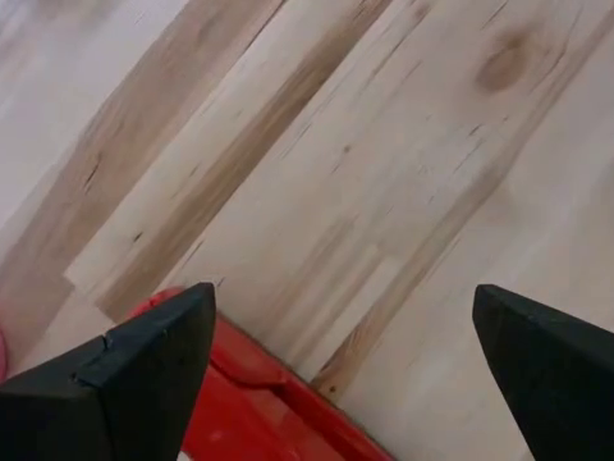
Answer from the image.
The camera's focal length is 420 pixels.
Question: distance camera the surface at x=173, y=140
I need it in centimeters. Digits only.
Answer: 21.6

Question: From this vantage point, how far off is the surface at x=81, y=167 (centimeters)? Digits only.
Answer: 21.9

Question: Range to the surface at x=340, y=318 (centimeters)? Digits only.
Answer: 20.0

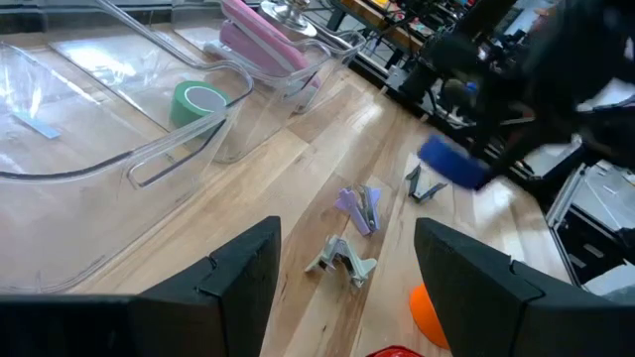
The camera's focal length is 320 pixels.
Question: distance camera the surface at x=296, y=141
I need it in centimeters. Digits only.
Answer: 40.3

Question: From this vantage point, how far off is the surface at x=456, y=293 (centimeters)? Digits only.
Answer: 8.1

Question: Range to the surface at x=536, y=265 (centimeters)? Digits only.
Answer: 48.2

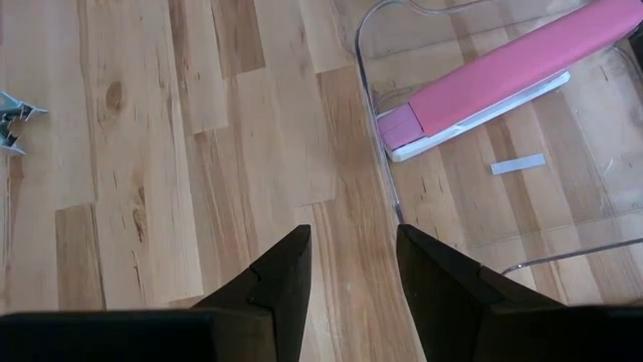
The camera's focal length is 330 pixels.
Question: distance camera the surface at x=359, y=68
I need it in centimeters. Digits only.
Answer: 30.3

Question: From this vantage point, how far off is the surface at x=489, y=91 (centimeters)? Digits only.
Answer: 21.6

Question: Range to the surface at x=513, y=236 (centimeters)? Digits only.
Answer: 26.1

